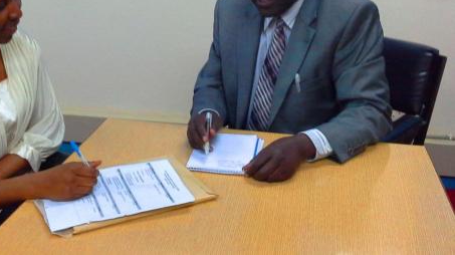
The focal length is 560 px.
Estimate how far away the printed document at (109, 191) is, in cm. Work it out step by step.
Endpoints: (41, 210), (182, 179)
Physical size ≈ 32.7 cm
Size in pixels = √((182 - 41)² + (210 - 179)²) = 144 px
Distance from the camera = focal length · physical size / size in pixels = 560 · 32.7 / 144 = 127.2 cm
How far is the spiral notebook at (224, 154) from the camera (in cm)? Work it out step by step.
Endpoints: (191, 151), (256, 154)
Physical size ≈ 17.5 cm
Size in pixels = √((256 - 191)² + (154 - 151)²) = 65 px
Distance from the camera = focal length · physical size / size in pixels = 560 · 17.5 / 65 = 150.8 cm
